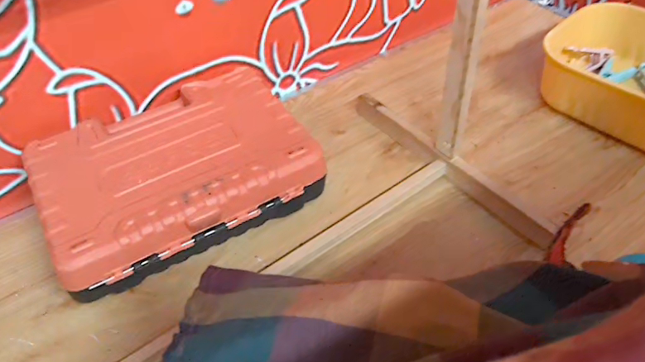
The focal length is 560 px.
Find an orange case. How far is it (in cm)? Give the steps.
Pixel: (150, 187)
Edge pixels: (44, 228), (301, 126)
Span in the image = sqrt((301 - 44)^2 + (228 - 126)^2) = 277 px
Physical span ≈ 26.2 cm
Distance from the camera = focal length * physical span / span in the image = 560 * 26.2 / 277 = 53.0 cm
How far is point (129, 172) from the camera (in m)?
0.54
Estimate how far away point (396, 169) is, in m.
0.61
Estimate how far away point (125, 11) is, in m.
0.57
